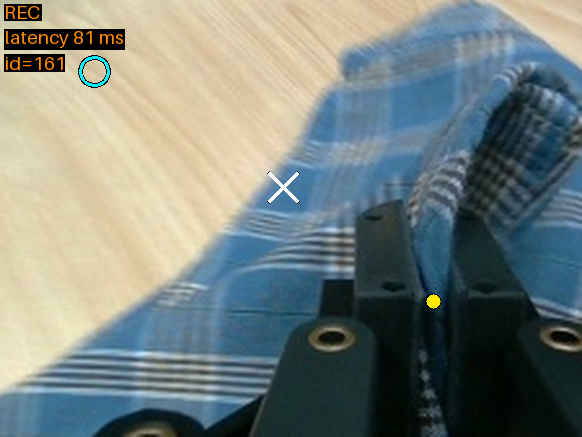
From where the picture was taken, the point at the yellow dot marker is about 8.9 cm away.
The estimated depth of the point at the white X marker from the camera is 20.3 cm.
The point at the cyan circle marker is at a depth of 30.6 cm.
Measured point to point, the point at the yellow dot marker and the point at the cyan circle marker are 26.6 cm apart.
